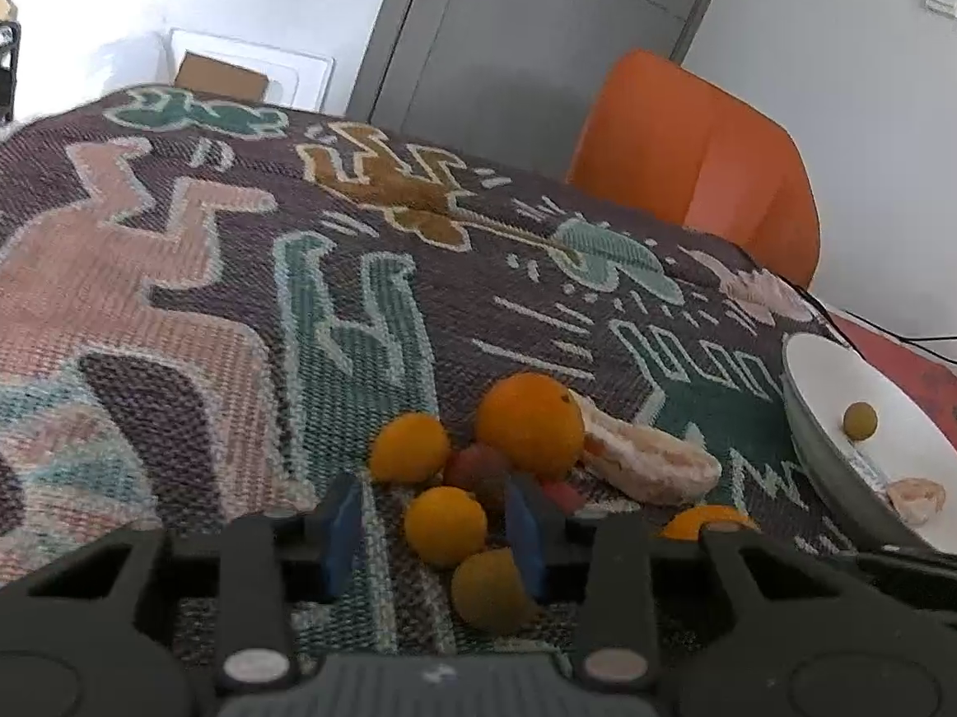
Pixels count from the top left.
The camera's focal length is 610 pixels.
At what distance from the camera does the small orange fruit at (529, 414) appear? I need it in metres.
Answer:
0.206 m
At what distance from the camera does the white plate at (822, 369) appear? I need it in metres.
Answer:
0.355 m
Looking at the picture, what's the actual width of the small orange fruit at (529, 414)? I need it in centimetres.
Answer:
4.0 cm
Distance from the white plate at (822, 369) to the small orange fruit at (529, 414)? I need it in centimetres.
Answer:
27.4 cm
